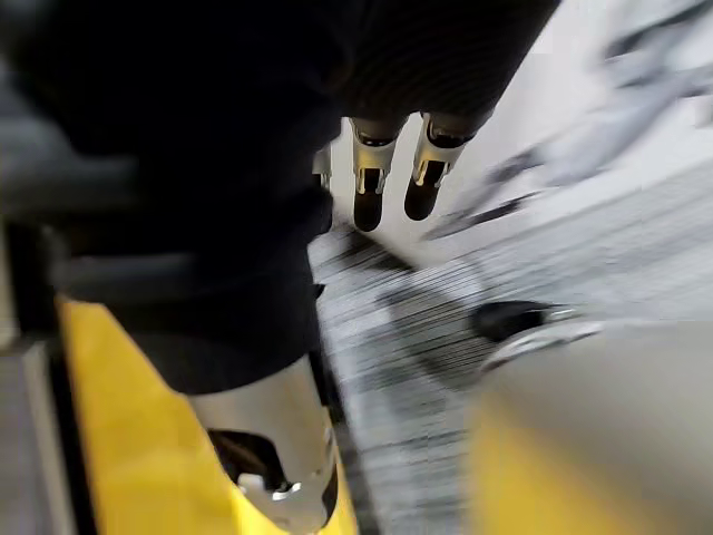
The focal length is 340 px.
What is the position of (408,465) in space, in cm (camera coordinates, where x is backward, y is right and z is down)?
(-54.3, 10.0, 29.8)

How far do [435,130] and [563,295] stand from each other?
1.477ft

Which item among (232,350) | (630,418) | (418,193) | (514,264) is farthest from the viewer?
(514,264)

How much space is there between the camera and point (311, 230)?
0.214 feet

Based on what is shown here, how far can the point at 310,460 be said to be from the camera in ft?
0.27

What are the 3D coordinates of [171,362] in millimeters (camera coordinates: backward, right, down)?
(-66, -34, 16)

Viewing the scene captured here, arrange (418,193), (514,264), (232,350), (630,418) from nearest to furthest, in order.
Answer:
(232,350), (630,418), (418,193), (514,264)

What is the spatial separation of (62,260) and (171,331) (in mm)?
20

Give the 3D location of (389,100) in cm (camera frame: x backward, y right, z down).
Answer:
(-7.8, 1.0, -4.2)

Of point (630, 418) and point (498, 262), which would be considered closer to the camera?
point (630, 418)

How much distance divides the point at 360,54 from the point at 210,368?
6.6 centimetres

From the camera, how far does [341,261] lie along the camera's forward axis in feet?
1.97

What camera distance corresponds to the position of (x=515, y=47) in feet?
0.22

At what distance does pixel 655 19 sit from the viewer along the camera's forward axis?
133mm

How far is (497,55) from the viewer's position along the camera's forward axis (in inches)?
2.73

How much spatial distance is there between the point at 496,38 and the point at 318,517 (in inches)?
4.68

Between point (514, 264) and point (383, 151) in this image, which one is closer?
point (383, 151)

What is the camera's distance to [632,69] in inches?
6.45

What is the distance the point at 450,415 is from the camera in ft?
1.71

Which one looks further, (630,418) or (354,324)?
(354,324)

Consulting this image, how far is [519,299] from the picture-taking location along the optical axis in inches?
19.28

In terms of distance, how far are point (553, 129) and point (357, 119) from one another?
0.15m

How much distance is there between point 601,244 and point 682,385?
1.368ft
